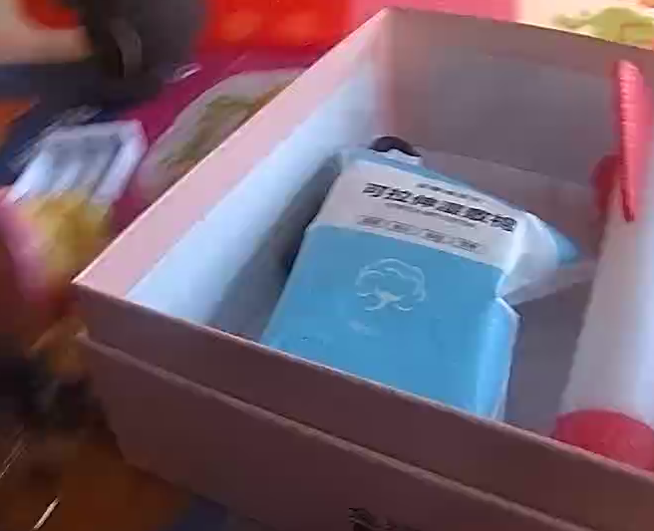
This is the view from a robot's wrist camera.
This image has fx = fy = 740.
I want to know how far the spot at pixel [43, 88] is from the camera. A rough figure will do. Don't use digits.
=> forty-five centimetres
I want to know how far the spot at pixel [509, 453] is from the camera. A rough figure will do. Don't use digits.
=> twelve centimetres
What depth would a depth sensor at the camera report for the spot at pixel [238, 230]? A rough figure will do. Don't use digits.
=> twenty centimetres
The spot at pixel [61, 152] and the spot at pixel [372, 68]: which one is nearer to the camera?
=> the spot at pixel [372, 68]
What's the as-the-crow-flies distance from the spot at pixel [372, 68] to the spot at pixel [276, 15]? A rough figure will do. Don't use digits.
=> nineteen centimetres
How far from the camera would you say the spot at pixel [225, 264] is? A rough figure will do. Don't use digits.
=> twenty centimetres
